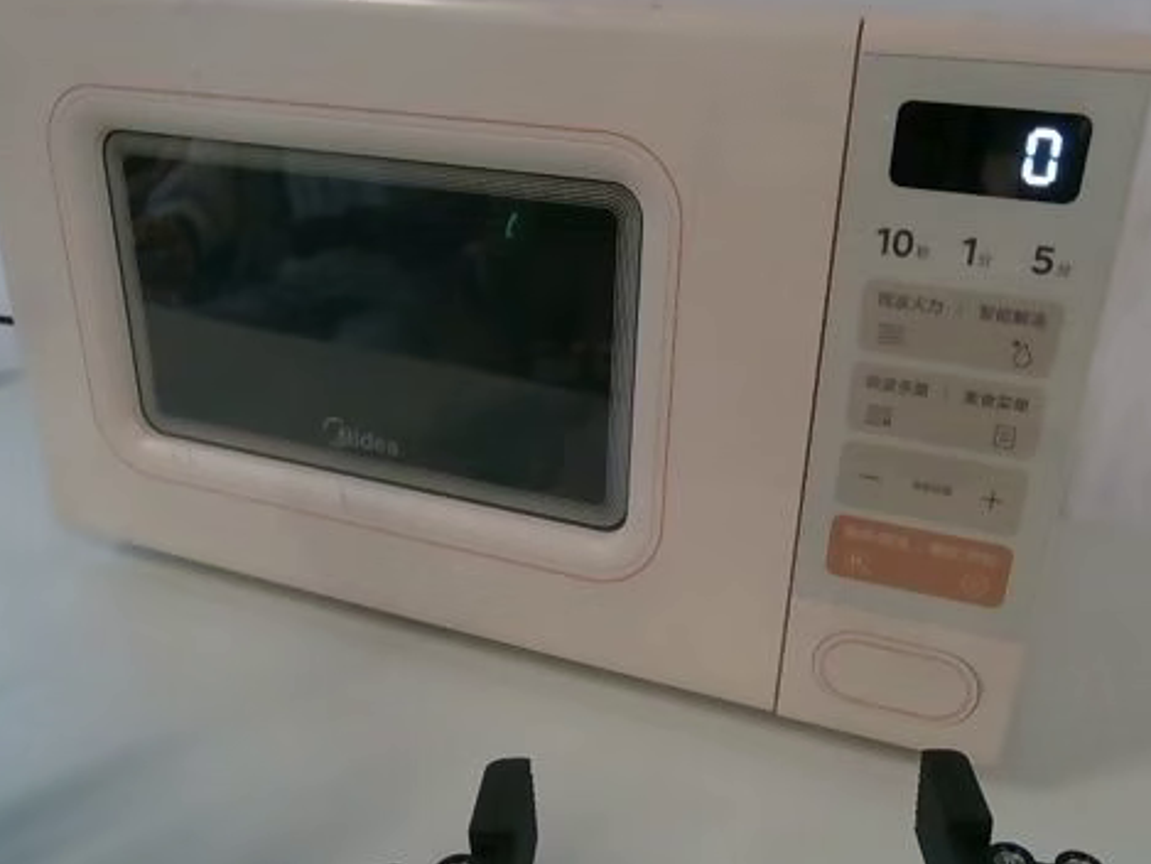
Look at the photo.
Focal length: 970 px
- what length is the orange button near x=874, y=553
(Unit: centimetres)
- roughly 5.8 cm
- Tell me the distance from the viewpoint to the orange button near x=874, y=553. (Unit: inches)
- roughly 12.7 in
